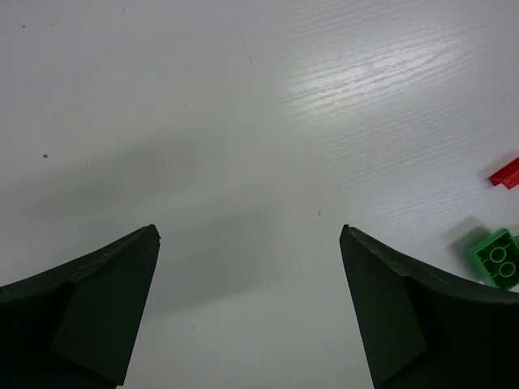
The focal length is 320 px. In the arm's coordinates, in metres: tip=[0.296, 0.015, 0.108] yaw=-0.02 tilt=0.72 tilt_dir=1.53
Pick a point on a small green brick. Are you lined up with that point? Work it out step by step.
Small green brick: pixel (495, 257)
Where the gripper would land if it went straight down: (251, 198)
Error right in the picture ≈ 0.194 m
Error up in the picture ≈ -0.049 m
Picture right, in the arm's axes = (cos(yaw), sin(yaw)) = (cos(-0.02), sin(-0.02)) = (1.000, -0.020)
Picture up, in the arm's axes = (-sin(yaw), cos(yaw)) = (0.020, 1.000)
Move = error right × picture right + error up × picture up = 0.194 × (1.000, -0.020) + (-0.049) × (0.020, 1.000) = (0.193, -0.053) m
Goal = tip + move = (0.296, 0.015) + (0.193, -0.053) = (0.489, -0.038) m
Length of the move = √(0.193² + (-0.053)²) = 0.200 m
Lined up (within 0.02 m)? 0.200 ≥ 0.02, so no
